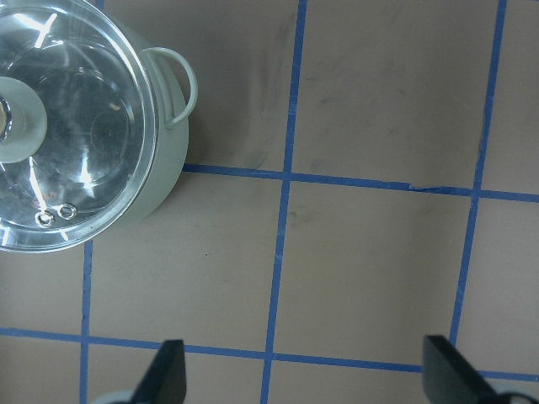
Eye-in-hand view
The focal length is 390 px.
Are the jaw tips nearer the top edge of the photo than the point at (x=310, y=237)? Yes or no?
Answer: no
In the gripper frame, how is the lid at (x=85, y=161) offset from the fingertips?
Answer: left: 8.1 inches; up: 3.1 inches; forward: 10.0 inches
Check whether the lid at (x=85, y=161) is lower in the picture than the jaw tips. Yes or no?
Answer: no
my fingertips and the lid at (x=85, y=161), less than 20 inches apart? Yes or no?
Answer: yes
